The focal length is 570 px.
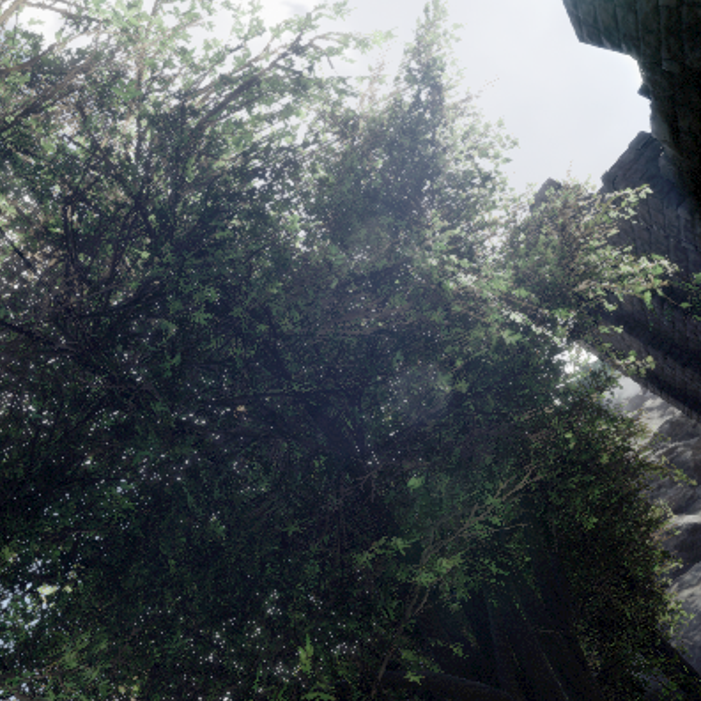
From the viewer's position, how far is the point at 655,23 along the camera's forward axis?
6.86 m

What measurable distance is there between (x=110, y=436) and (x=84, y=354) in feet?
2.47

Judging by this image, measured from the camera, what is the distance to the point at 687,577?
2780 centimetres

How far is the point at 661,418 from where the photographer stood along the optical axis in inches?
2225

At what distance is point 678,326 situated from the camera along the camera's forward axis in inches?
598

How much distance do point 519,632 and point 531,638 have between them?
12 cm

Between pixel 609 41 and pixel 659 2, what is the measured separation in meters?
1.29

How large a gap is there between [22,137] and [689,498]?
122 ft

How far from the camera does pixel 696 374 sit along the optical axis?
1747 cm

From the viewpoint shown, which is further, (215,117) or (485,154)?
(485,154)

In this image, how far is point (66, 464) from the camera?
3.24m

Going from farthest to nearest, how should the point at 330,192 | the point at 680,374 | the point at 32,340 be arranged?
the point at 680,374
the point at 330,192
the point at 32,340

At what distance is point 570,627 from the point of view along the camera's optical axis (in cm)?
674

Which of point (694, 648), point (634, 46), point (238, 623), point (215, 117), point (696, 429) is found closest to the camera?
point (215, 117)

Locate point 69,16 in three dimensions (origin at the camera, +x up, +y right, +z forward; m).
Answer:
(2.52, -2.08, 4.23)

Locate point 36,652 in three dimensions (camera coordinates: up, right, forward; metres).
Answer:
(-1.53, -1.59, 3.19)

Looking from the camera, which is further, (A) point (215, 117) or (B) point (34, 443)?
(A) point (215, 117)

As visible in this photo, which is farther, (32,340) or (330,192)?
(330,192)

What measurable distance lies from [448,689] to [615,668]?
551 cm

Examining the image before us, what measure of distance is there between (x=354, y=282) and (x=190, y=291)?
1.44m

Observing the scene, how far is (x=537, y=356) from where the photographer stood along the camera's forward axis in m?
4.52

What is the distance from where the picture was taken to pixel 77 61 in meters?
4.30

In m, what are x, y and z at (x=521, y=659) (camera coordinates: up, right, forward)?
(-2.89, 1.65, 5.50)
